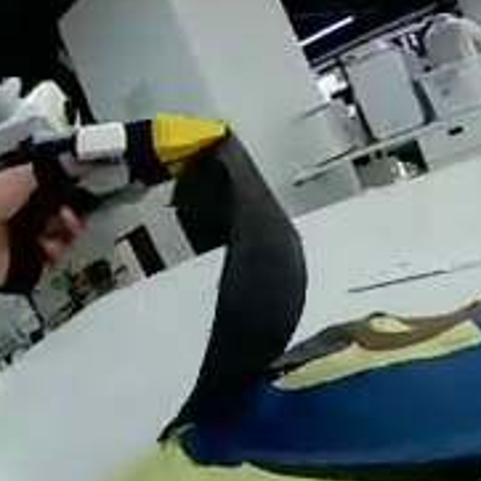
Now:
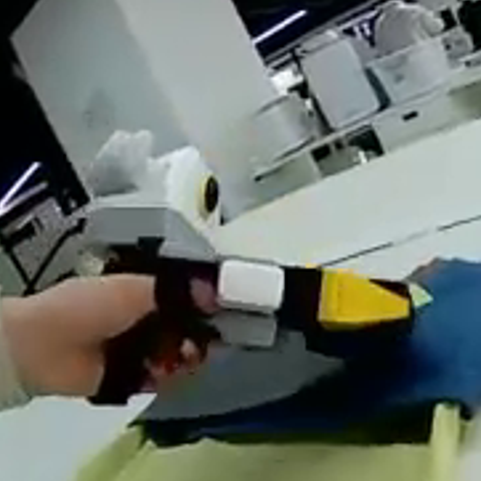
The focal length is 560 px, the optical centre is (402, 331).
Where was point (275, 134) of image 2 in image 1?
[317, 139]
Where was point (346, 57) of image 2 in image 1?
[394, 67]
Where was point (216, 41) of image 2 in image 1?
[263, 41]
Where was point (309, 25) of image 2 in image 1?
[357, 31]
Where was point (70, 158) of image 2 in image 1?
hidden
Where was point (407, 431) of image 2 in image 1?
out of view
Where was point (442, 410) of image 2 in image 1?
out of view
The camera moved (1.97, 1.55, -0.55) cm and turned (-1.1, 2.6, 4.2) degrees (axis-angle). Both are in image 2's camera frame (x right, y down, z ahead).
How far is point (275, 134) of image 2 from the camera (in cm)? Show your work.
Match in image 1: (317, 139)
Lens distortion: too large to triangulate
Depth ~ 266.0 cm
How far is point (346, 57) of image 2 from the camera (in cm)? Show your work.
Match in image 1: (394, 67)
Lens distortion: too large to triangulate
Depth ~ 235.0 cm
